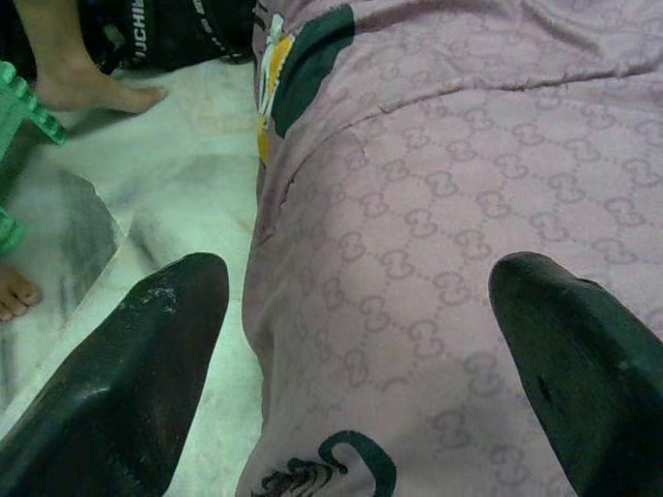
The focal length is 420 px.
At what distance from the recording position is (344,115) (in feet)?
0.813

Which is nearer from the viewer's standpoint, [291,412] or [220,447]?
[291,412]

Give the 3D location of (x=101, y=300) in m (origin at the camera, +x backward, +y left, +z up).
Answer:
(-0.686, 0.384, -0.087)

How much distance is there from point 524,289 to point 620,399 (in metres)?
0.030

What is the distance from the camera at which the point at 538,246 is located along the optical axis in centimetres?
16.7

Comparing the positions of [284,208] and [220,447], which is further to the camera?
[220,447]

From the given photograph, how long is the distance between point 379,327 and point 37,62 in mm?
850

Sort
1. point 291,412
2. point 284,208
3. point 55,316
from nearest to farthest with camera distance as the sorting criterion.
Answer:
point 291,412 → point 284,208 → point 55,316

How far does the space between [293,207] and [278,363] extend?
0.092m

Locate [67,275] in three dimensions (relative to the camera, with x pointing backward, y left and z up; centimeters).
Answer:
(-71.6, 45.8, -4.8)

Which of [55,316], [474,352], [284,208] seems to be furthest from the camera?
[55,316]

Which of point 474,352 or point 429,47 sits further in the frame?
point 429,47

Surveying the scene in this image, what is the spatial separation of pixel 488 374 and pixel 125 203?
784 millimetres

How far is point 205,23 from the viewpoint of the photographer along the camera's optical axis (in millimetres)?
891

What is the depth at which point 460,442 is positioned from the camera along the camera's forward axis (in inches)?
5.86

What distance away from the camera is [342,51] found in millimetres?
280

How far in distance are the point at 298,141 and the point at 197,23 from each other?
791mm

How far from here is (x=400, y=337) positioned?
0.164 meters

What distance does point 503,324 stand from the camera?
9.7 cm

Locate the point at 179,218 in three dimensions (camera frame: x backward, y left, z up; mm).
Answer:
(-756, 280, 52)

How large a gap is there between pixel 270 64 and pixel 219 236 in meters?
0.399

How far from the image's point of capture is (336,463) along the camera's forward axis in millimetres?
172

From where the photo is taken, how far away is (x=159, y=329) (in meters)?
0.065
